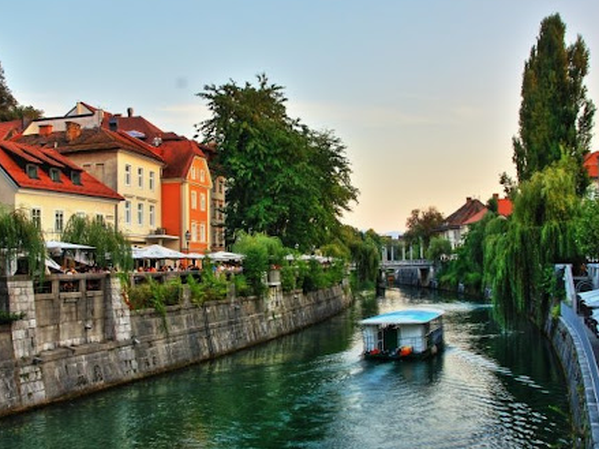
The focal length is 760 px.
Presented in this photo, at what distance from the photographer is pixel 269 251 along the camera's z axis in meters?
43.9

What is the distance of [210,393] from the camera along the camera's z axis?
24986 millimetres

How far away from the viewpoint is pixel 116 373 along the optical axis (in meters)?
26.1

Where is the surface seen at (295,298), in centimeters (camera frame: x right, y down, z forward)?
(-26, 461, 4771)

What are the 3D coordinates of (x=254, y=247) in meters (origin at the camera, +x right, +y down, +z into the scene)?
(-2.44, 1.25, 41.18)

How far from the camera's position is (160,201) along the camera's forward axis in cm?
5300

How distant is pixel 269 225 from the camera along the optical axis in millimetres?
52878

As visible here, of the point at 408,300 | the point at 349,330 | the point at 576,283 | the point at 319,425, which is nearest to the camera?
the point at 319,425

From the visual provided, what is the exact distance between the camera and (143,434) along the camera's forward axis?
19436mm

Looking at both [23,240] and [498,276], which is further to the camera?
[498,276]

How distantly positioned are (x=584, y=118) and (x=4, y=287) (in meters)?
36.9

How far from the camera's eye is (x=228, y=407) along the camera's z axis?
2278 cm

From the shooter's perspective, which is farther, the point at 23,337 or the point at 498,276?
the point at 498,276

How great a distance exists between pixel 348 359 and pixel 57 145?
1077 inches

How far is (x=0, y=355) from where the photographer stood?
21.1 m

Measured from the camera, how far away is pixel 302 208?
51.2 meters

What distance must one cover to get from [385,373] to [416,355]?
3.75 meters

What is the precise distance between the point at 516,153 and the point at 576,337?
96.3ft

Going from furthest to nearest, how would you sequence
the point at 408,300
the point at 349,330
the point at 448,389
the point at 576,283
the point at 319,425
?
the point at 408,300 > the point at 349,330 > the point at 576,283 > the point at 448,389 > the point at 319,425

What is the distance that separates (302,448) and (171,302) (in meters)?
14.4

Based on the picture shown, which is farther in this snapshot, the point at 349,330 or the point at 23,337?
the point at 349,330

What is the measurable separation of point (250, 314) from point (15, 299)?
18.2 metres

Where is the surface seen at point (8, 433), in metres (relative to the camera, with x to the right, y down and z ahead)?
(-7.30, 5.25, 19.02)
